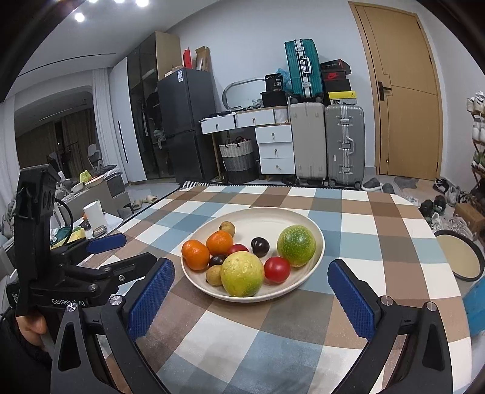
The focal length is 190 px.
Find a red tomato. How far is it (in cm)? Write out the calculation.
Position in the image: (276, 267)
Opposite edges: (272, 282), (281, 257)
Apparent span = sqrt((281 - 272)^2 + (282 - 257)^2) = 27 px
Actual span: about 3.3 cm
Distance from the camera = focal length * actual span / apparent span = 190 * 3.3 / 27 = 23.2 cm
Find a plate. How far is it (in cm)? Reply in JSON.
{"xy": [265, 222], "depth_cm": 35.5}
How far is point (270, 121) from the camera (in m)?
1.792
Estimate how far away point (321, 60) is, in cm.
153.2
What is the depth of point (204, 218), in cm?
43.1
